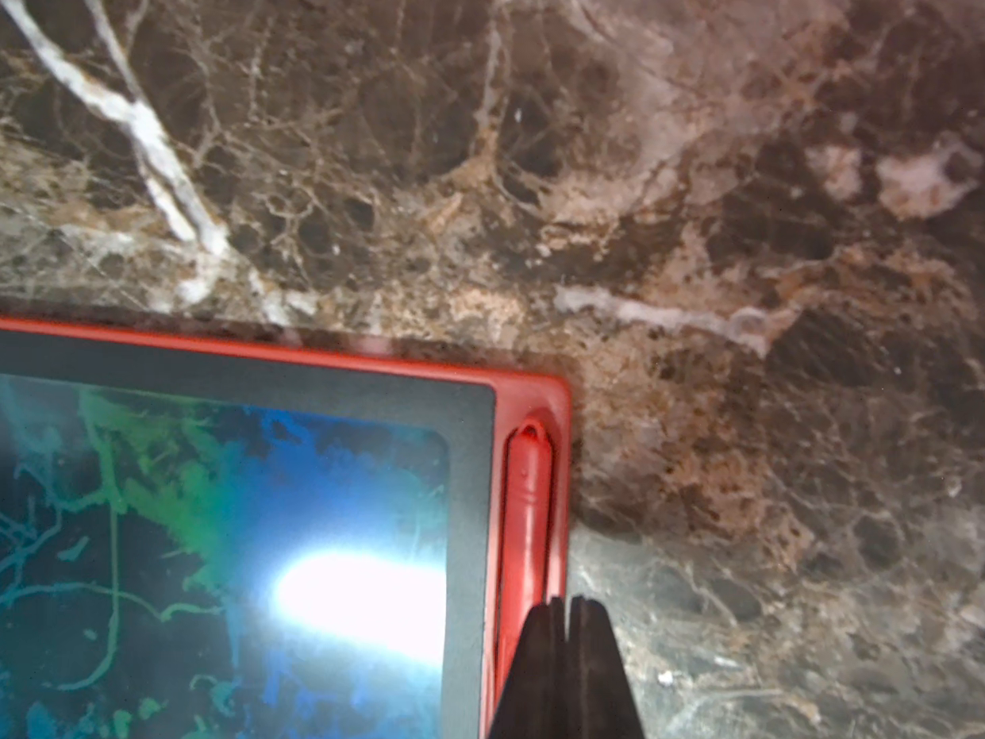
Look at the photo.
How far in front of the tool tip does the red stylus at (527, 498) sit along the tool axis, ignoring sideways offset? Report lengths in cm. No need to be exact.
I'd say 2 centimeters.

